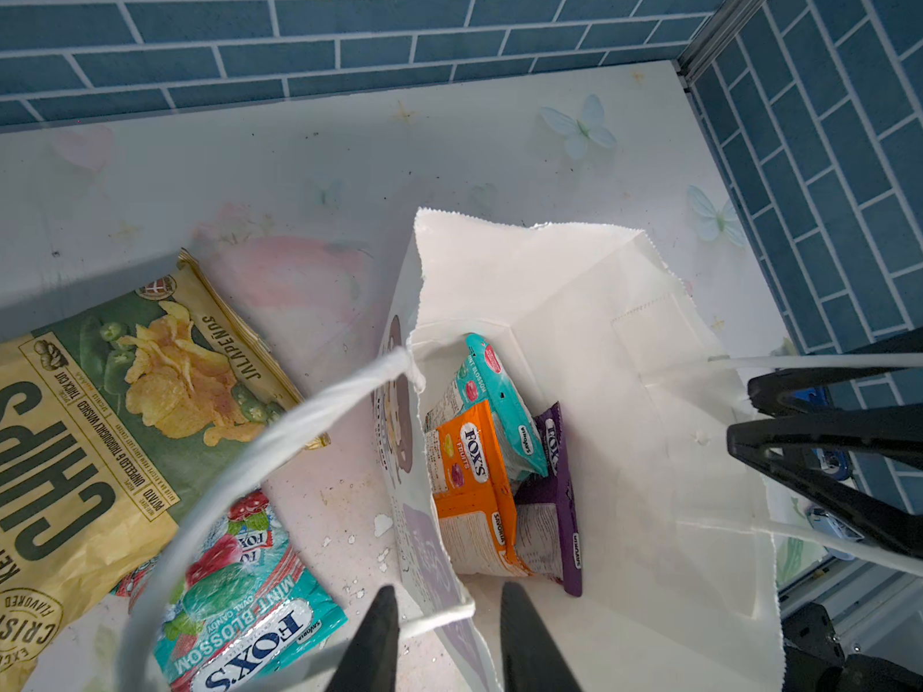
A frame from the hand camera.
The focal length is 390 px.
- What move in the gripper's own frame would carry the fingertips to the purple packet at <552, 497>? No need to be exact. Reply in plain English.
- Move 3 inches to the right, 4 inches down and 6 inches forward.
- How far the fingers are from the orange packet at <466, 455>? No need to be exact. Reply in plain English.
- 8 inches, roughly.
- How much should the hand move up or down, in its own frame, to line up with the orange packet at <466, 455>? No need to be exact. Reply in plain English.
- In the gripper frame, the vertical correction needed to align with the orange packet at <466, 455> is 4 inches down.
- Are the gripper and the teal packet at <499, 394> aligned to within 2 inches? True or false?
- false
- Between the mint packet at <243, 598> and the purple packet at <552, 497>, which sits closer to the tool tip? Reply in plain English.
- That would be the purple packet.
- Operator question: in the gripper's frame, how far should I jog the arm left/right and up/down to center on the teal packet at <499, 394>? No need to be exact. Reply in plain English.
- The sideways and vertical offset from the gripper's axis to the teal packet at <499, 394> is 2 inches to the right and 2 inches down.
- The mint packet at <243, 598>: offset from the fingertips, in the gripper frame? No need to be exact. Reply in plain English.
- The hand-frame displacement from the fingertips to the mint packet at <243, 598> is 7 inches to the left, 8 inches down and 6 inches forward.
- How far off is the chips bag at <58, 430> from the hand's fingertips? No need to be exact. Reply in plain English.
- 13 inches from the fingertips.
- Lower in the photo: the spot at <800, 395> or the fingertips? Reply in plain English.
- In the photo, the fingertips appear lower than the spot at <800, 395>.
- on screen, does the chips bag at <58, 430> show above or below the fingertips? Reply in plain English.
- The chips bag at <58, 430> appears above the fingertips in the frame.
